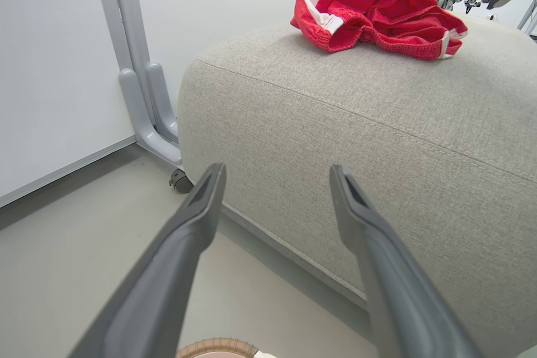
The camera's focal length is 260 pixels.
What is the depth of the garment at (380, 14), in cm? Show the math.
Actual span ≈ 20.8 cm
Endpoints: (295, 8), (460, 20)
Apparent span = √((460 − 295)² + (20 − 8)²) = 165 px
Distance from the camera = focal length × actual span / apparent span = 260 × 20.8 / 165 = 32.8 cm
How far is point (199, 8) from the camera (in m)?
0.648
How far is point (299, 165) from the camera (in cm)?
29.4
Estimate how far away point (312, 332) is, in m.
0.395
